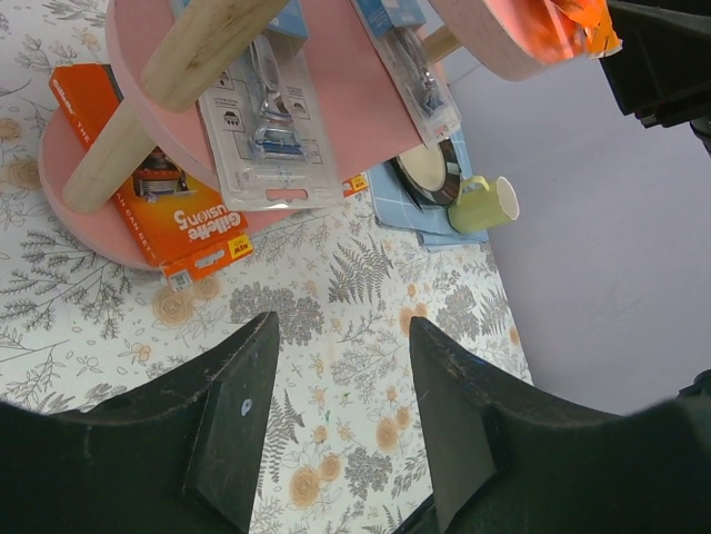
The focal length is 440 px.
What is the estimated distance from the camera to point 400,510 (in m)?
0.559

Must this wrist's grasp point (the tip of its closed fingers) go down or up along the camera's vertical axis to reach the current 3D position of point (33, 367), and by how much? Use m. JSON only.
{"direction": "down", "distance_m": 0.055}

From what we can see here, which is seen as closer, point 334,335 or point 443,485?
point 443,485

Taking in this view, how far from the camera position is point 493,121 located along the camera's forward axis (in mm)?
957

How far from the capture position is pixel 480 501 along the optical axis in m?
0.072

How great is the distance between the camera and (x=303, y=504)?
46.0cm

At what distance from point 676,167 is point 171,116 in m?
0.861

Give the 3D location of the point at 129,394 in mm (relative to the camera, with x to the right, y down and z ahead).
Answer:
(-40, 23, 80)

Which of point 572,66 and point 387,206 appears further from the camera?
point 572,66

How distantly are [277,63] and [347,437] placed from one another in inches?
16.46

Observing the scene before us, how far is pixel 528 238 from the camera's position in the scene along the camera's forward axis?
36.87 inches

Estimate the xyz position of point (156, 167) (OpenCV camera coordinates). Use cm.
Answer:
(-16.7, -9.1, 38.0)

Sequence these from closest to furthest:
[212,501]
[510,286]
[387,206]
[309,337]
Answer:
[212,501] < [309,337] < [387,206] < [510,286]

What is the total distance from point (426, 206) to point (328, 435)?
0.445m

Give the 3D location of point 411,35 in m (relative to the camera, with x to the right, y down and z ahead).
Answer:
(0.068, -0.247, 0.453)

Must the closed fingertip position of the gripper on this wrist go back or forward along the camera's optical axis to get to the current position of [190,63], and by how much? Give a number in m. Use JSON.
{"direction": "forward", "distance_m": 0.060}

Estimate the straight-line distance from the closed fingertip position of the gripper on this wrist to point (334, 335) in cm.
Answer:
41.1

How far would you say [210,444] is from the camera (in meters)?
0.077

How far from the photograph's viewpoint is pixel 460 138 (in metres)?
0.936

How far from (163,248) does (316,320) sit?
0.222 m

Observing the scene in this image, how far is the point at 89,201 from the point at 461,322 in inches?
24.53

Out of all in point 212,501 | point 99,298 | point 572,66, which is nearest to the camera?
point 212,501

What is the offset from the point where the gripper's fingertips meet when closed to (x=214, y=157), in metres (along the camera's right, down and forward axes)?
(-0.074, -0.083, 0.100)

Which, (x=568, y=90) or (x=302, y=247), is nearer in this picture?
(x=302, y=247)

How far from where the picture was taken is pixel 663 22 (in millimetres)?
258

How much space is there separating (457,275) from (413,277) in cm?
14.0

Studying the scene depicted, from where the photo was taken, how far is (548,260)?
0.918 m
